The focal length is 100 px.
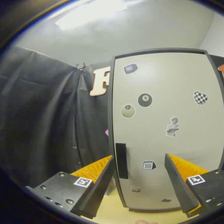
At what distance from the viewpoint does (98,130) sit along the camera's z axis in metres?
0.81

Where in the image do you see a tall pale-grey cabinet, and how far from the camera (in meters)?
(169, 124), 0.233 meters

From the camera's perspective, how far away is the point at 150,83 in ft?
0.89

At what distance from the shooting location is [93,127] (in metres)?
0.85

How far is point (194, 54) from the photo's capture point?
21.0cm

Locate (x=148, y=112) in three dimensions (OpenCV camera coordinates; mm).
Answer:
(98, 2, 265)

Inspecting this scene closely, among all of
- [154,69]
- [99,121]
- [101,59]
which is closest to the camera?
[154,69]

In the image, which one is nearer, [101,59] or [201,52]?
[201,52]

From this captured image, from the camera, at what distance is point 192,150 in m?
0.19

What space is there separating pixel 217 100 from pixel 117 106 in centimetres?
31.1

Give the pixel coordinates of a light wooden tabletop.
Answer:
[113, 211]

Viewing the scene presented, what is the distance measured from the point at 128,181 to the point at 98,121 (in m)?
0.61

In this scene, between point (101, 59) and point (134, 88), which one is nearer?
point (134, 88)

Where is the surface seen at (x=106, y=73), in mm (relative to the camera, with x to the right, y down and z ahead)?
(-70, -393, 874)

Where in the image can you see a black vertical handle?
(121, 160)

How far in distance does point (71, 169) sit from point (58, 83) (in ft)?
2.88

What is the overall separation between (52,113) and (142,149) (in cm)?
76.4

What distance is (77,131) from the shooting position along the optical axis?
3.050ft

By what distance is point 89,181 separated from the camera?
0.232 ft

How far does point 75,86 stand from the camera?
0.97 metres
